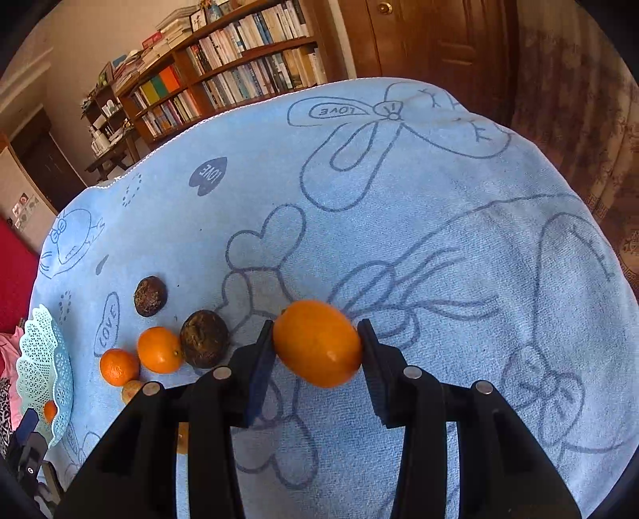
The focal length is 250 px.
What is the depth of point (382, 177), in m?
0.209
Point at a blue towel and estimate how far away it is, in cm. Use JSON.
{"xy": [380, 201], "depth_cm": 19.5}
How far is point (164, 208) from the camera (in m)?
0.283
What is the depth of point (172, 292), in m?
0.202
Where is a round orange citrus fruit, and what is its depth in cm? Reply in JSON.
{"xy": [316, 341], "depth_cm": 9.6}
